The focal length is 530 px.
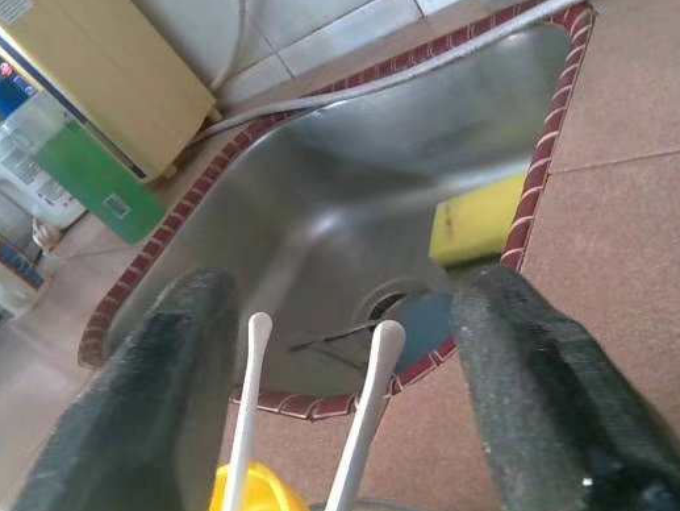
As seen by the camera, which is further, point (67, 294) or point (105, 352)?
point (67, 294)

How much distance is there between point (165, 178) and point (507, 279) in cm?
62.8

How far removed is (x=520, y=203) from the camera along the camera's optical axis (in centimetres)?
25.6

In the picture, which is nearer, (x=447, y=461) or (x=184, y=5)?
(x=447, y=461)

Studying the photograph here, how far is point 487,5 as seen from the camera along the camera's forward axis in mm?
428

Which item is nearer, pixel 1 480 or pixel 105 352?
pixel 1 480

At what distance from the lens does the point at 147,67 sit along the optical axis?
0.629m

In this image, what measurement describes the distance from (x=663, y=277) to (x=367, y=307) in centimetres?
36.6

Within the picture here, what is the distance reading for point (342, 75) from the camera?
545 mm

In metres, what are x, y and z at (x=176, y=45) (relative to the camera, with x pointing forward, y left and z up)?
(0.683, 0.214, 0.275)

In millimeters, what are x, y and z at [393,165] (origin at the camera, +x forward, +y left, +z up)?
(558, -56, 94)

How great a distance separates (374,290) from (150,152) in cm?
31.0

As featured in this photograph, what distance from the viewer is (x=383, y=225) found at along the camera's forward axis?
0.598 metres

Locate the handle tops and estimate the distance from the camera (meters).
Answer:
(380, 347), 0.129 meters

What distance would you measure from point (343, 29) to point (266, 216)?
0.736 ft

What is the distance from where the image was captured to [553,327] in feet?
0.259

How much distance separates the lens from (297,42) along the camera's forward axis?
1.990 ft

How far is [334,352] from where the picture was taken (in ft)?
1.694
